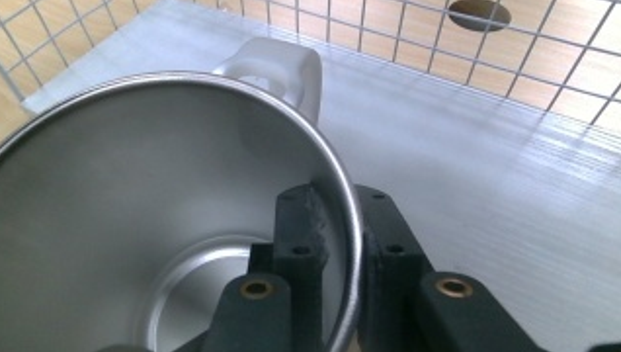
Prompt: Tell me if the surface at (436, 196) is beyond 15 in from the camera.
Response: no

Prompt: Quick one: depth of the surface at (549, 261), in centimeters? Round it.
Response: about 20 cm

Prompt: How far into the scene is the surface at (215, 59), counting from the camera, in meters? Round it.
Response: about 0.30 m

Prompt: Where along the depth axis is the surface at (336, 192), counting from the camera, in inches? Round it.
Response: about 4 in

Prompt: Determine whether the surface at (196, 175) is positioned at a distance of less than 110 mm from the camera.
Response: no

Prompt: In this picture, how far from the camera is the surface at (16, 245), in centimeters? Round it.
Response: about 11 cm

